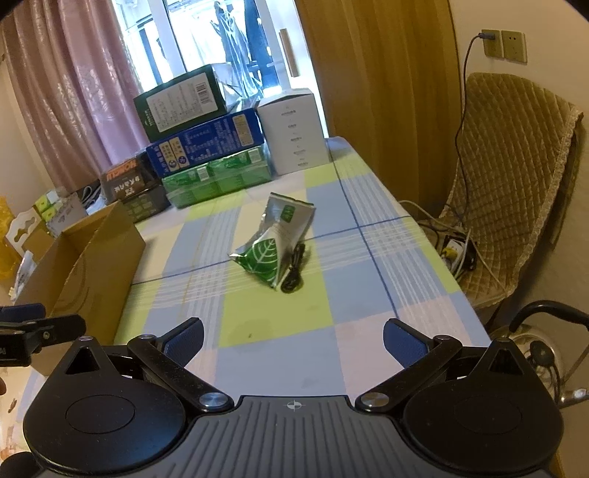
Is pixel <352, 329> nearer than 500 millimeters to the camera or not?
Yes.
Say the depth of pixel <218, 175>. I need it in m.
That's 0.623 meters.
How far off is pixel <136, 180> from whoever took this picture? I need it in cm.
I'd say 61.4 centimeters.
